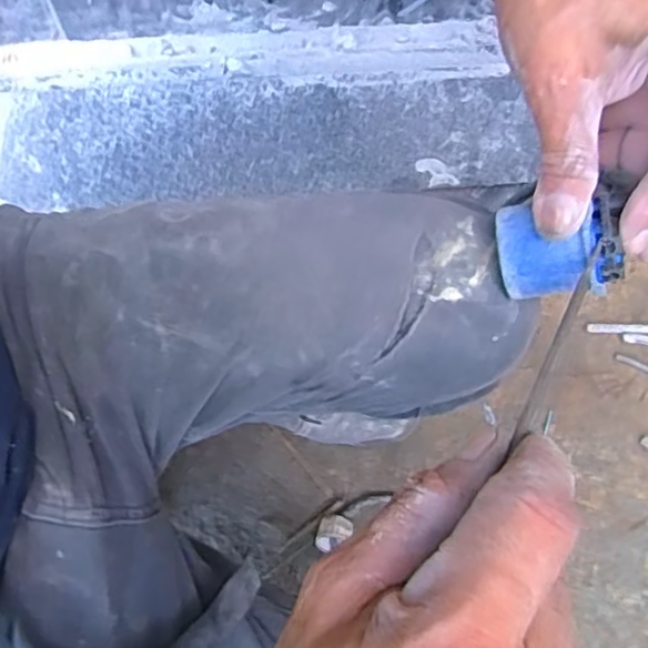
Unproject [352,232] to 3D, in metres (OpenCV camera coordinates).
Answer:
(0.014, -0.046, 0.323)

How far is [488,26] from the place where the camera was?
32.13 inches

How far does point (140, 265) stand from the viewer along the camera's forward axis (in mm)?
348

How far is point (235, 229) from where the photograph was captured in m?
0.344

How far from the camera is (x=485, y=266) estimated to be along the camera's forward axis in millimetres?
307

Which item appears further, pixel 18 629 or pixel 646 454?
pixel 646 454

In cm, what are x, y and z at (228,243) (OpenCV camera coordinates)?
(-5.0, -4.2, 34.0)

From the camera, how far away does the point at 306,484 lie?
725mm

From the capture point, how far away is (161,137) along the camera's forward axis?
804mm

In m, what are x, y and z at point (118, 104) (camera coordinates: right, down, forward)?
(-0.251, -0.267, 0.787)

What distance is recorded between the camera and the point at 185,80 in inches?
30.89

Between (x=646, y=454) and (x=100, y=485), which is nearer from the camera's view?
(x=100, y=485)

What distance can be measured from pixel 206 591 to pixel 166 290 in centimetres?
20.5

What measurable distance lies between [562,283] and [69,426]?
27.8cm

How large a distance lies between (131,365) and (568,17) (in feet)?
0.898

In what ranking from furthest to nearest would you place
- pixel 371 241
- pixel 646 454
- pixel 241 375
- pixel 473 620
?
pixel 646 454 → pixel 241 375 → pixel 371 241 → pixel 473 620

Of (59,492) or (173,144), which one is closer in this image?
(59,492)

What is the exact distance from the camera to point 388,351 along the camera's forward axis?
12.25 inches

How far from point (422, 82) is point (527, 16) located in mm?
570

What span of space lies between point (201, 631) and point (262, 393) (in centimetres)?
15.8

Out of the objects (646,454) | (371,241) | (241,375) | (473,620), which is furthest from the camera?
(646,454)

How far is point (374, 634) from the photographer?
0.157 meters

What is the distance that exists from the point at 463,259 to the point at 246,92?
568mm
